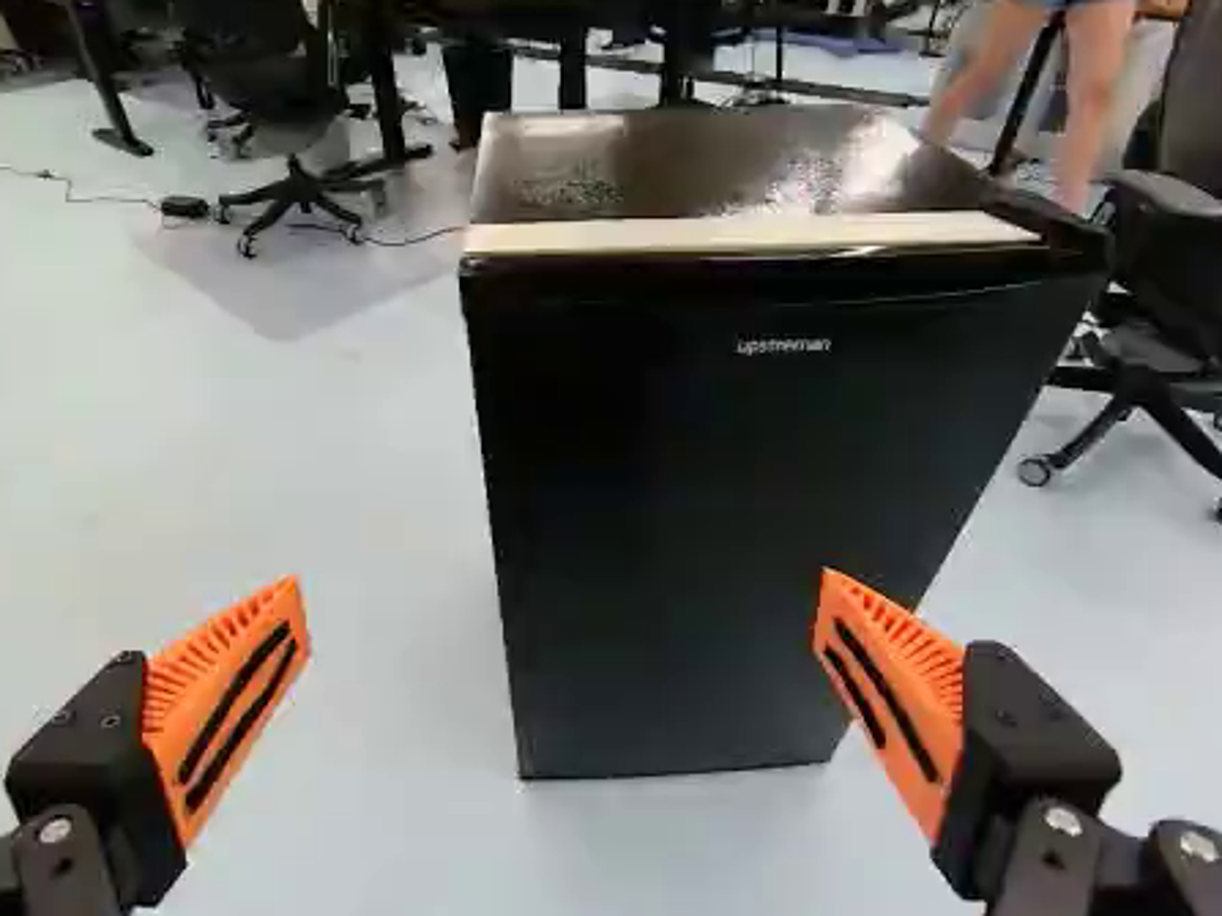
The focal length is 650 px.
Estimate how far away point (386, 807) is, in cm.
89.4
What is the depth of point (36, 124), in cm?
358.6
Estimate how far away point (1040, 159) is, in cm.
293.3
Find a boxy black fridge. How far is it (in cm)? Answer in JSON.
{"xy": [731, 529], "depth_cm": 60.9}
